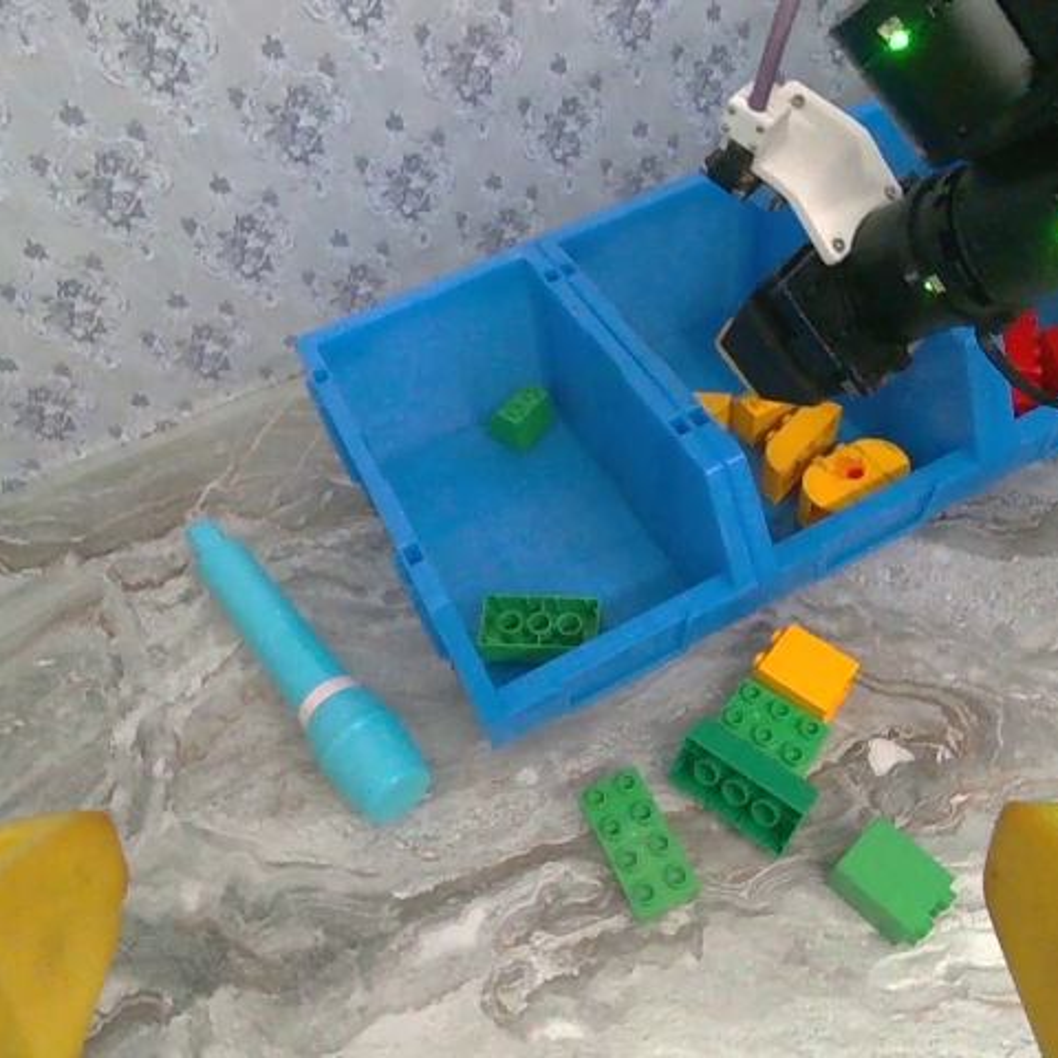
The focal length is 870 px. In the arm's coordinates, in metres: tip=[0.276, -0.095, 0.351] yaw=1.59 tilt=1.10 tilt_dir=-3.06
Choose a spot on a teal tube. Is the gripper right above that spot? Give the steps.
Teal tube: at (296, 682)
Where the gripper would land: below the picture
Error right in the picture ≈ -0.168 m
Error up in the picture ≈ 0.179 m
Picture right, in the arm's axes = (cos(yaw), sin(yaw)) = (cos(1.59), sin(1.59)) = (-0.019, 1.000)
Picture up, in the arm's axes = (-sin(yaw), cos(yaw)) = (-1.000, -0.019)
Move = error right × picture right + error up × picture up = -0.168 × (-0.019, 1.000) + 0.179 × (-1.000, -0.019) = (-0.176, -0.171) m
Goal = tip + move = (0.276, -0.095) + (-0.176, -0.171) = (0.100, -0.266) m
Length of the move = √((-0.176)² + (-0.171)²) = 0.245 m
Lined up (within 0.02 m)? 0.245 ≥ 0.02, so no
